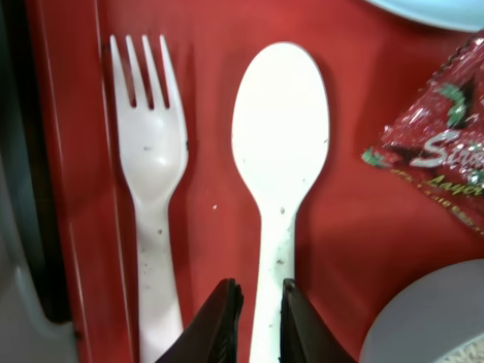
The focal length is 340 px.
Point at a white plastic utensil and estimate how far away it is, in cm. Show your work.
Position in the image: (282, 109)
Opposite edges: (280, 43), (280, 300)
Span in the image = 300 - 43 = 257 px
Actual span ≈ 9.3 cm
Depth = focal length * actual span / span in the image = 340 * 9.3 / 257 = 12.3 cm
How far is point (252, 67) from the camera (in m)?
0.113
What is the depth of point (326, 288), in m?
0.137
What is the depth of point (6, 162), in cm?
9.9
